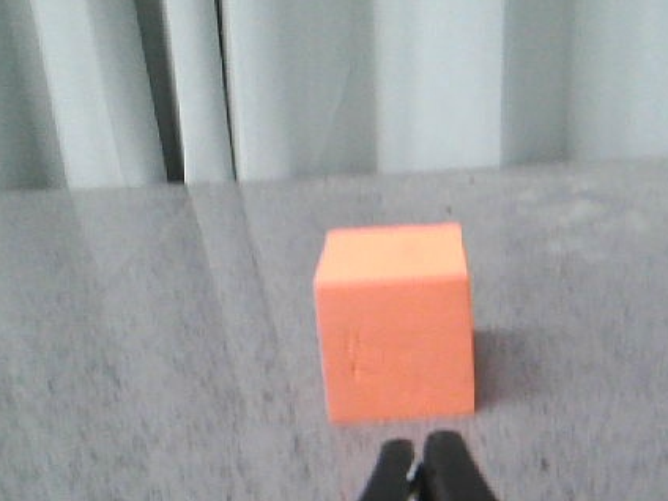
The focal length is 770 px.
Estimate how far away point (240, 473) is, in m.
0.291
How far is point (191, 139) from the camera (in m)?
0.665
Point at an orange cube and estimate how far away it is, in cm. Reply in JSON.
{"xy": [394, 309], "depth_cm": 29.8}
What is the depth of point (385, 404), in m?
0.315
